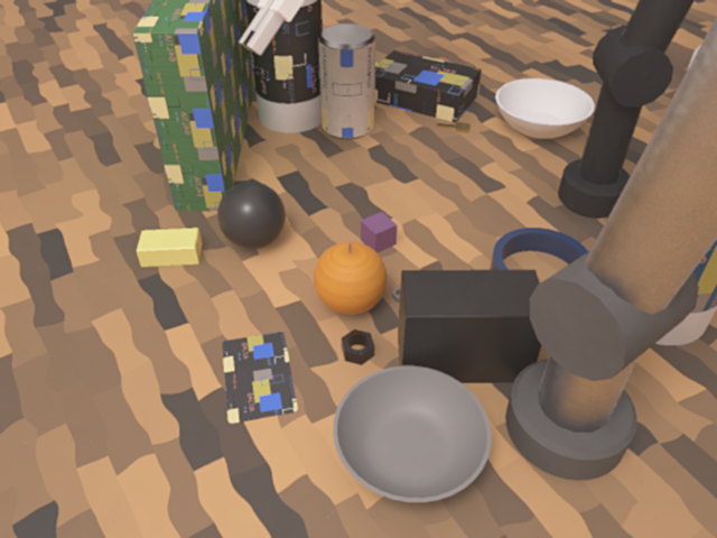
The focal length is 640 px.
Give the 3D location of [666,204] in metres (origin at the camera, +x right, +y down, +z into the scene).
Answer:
(0.148, -0.031, 0.309)

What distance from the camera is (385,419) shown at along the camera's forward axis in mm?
492

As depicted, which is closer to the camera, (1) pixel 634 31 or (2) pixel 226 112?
(1) pixel 634 31

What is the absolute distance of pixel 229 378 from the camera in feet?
1.723

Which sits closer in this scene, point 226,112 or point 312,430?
point 312,430

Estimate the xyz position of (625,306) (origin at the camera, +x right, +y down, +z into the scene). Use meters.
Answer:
(0.148, 0.021, 0.356)

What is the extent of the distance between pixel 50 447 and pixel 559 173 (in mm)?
588

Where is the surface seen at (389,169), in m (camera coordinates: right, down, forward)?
(0.036, -0.116, 0.750)

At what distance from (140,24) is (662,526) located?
57.8cm

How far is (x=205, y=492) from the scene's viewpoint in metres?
0.452

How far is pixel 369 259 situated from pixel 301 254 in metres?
0.112

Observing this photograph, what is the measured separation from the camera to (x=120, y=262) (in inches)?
24.82

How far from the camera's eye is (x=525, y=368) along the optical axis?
1.620 ft

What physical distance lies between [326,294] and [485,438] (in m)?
0.181

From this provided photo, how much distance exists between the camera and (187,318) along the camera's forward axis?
0.575 meters

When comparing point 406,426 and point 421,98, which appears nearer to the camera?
point 406,426

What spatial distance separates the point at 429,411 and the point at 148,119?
0.565 metres

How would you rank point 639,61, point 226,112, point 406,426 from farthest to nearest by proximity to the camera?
point 226,112
point 639,61
point 406,426

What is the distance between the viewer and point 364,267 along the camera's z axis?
0.543m

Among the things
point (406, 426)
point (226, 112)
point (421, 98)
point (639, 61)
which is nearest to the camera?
point (406, 426)

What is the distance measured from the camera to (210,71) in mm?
610

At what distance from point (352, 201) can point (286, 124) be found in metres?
0.168

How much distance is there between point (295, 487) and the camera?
455 mm
